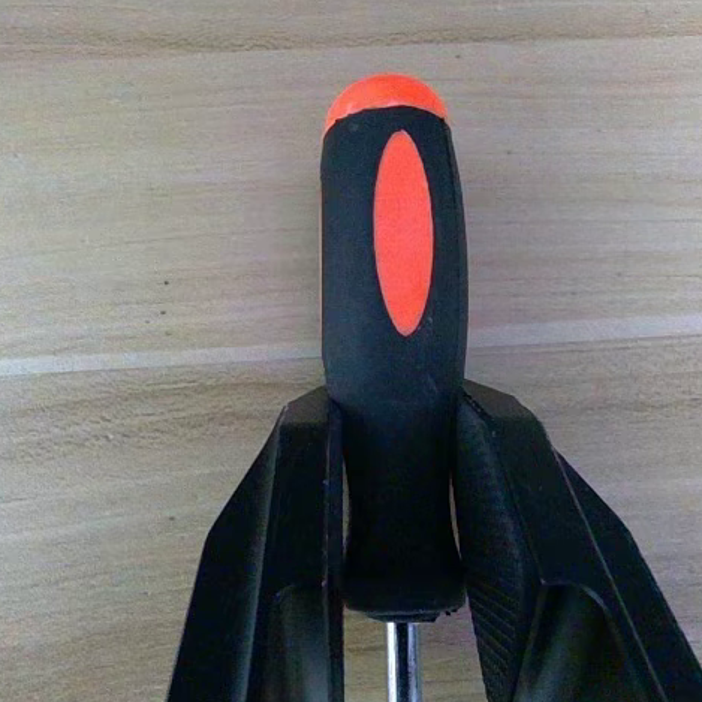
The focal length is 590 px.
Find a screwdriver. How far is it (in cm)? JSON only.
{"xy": [394, 333], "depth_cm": 8.8}
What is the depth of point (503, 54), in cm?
12.8
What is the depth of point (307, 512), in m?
0.067
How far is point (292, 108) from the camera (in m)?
0.122
